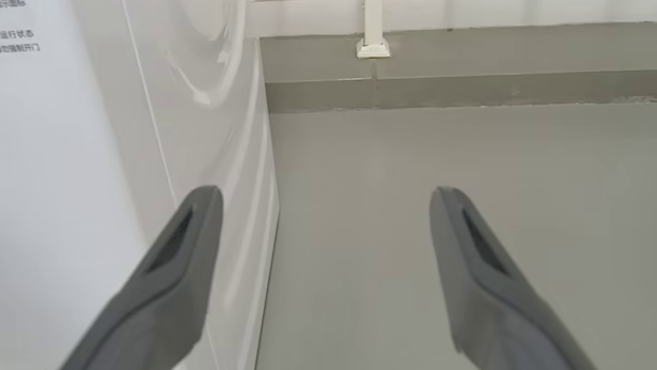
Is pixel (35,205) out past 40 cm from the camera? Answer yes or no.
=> No.
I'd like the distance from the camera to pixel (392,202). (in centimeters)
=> That's 88.7 cm.
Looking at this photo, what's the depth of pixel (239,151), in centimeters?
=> It's 56.0 cm away.
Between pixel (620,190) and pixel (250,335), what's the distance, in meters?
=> The distance is about 0.658 m.
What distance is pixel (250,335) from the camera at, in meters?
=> Its depth is about 0.601 m.
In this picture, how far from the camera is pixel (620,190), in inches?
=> 34.8 in.
